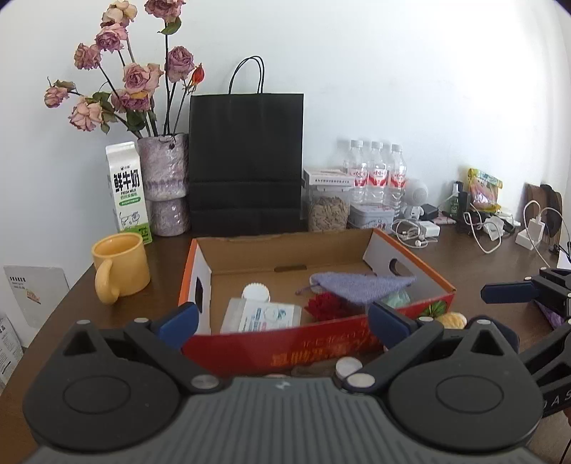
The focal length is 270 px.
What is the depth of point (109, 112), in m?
0.43
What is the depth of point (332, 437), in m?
0.04
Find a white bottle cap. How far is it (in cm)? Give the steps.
Position in the image: (258, 292)
Edges: (243, 289), (269, 294)
Size in pixels = √((269 − 243)² + (294 − 289)²) = 26 px
Real size ≈ 3.7 cm
Distance from the camera = focal length × real size ÷ size in pixels = 270 × 3.7 ÷ 26 = 38.4 cm
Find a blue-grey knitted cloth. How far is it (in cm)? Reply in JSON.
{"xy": [359, 289], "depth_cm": 32.6}
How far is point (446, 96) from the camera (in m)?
0.64
